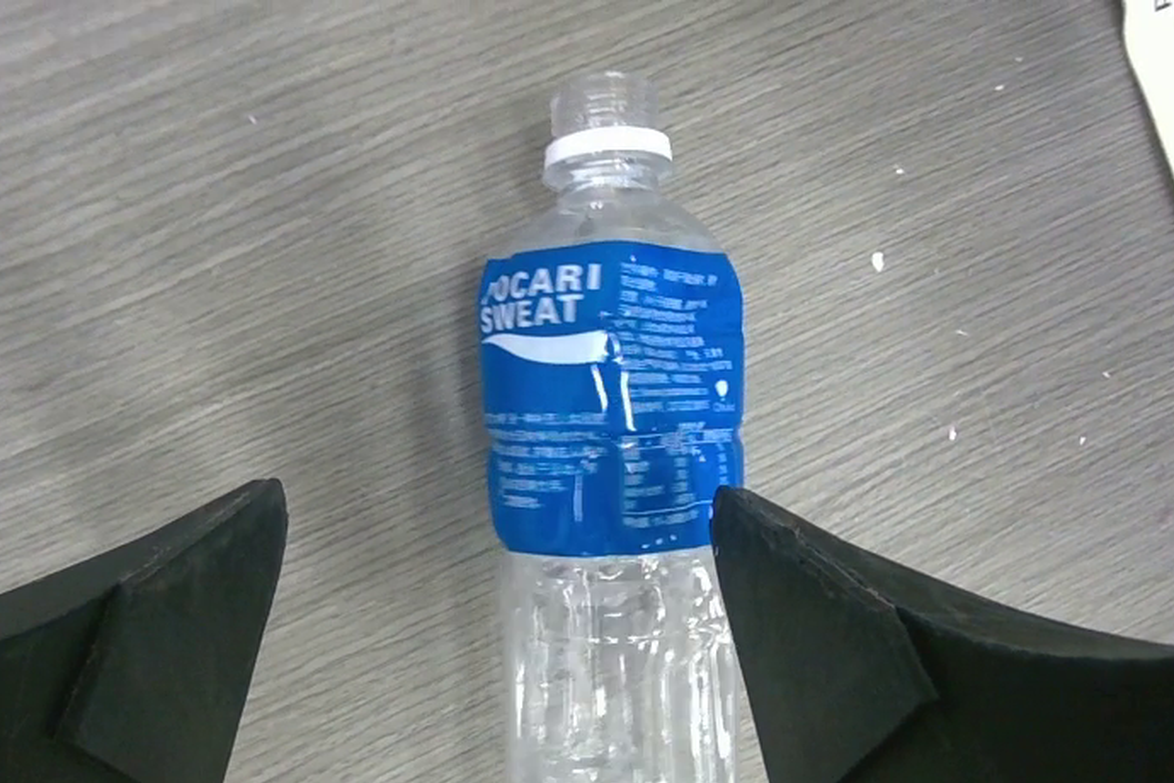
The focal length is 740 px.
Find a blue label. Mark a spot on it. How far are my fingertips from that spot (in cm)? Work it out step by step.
Where the fingertips would meet: at (492, 501), depth ≈ 14.9 cm
Blue label: at (611, 319), depth ≈ 15.4 cm
Ahead = object depth − fingertip depth = 15.4 − 14.9 = 0.5 cm
Right of the fingertips ≈ 2.5 cm
Down from the fingertips ≈ -3.7 cm
Total distance = √(ahead² + right² + down²) = √(0.5² + 2.5² + (-3.7)²) = 4.5 cm
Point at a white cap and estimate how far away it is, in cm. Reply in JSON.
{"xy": [606, 102], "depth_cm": 20.9}
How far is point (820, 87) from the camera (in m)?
0.226
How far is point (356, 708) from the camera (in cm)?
21.3
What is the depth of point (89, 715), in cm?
8.0
